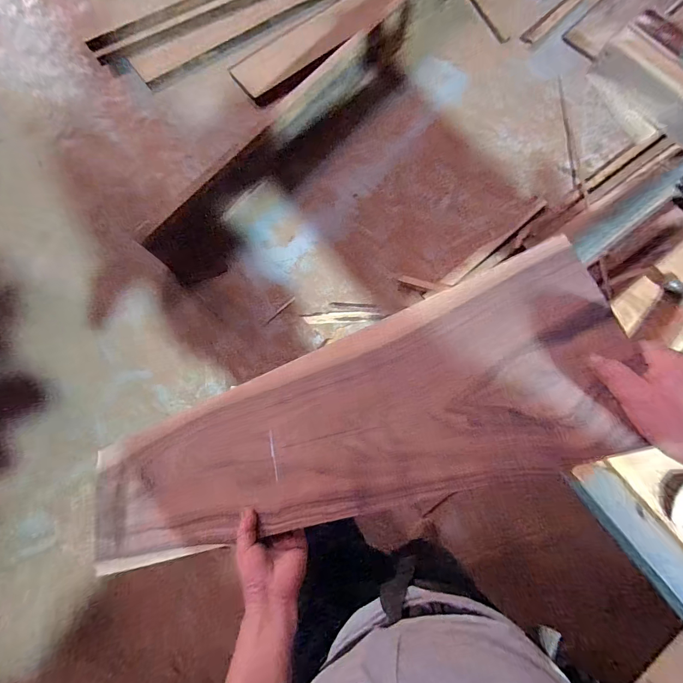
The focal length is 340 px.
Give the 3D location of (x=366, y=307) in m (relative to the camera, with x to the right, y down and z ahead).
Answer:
(0.106, -0.141, 1.400)

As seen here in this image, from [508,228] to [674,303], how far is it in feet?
3.218

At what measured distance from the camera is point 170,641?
1.185 meters

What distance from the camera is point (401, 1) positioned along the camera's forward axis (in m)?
1.474

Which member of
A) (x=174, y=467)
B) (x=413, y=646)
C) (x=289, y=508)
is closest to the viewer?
(x=413, y=646)

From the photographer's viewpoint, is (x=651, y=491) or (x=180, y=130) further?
(x=180, y=130)

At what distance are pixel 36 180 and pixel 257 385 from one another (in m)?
1.805

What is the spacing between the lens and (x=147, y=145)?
1.596m

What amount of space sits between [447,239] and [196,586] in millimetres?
1651

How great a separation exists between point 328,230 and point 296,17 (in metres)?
1.199

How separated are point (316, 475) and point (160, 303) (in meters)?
1.182

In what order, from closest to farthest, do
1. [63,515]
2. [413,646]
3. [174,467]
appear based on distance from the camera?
[413,646] → [174,467] → [63,515]

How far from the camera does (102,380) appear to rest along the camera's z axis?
4.407 ft

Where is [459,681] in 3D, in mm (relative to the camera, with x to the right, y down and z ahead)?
(91, 262, 262)

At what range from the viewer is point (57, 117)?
1651 millimetres

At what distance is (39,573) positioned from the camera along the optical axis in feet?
3.943

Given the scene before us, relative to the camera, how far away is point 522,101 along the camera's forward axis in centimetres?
164.4

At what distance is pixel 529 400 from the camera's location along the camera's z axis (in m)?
0.353

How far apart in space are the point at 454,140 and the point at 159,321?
1.529 meters

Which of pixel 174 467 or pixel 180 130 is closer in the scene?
pixel 174 467

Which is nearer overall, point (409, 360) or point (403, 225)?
point (409, 360)

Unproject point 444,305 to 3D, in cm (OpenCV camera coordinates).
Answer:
(12.8, -4.5, 41.7)

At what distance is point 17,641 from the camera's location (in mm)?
1137
